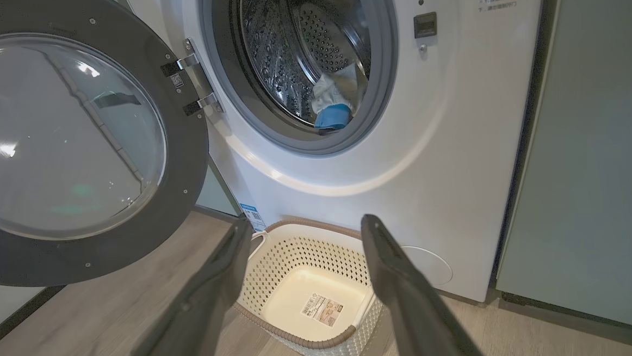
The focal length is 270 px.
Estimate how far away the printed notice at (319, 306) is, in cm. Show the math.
Physical size ≈ 7.4 cm
Opposite edges: (307, 301), (338, 316)
Size in pixels = √((338 − 307)² + (316 − 301)²) = 34 px
Distance = focal length × physical size / size in pixels = 270 × 7.4 / 34 = 58.8 cm
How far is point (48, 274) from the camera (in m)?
0.388
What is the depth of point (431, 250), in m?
0.440
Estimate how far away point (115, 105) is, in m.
0.402
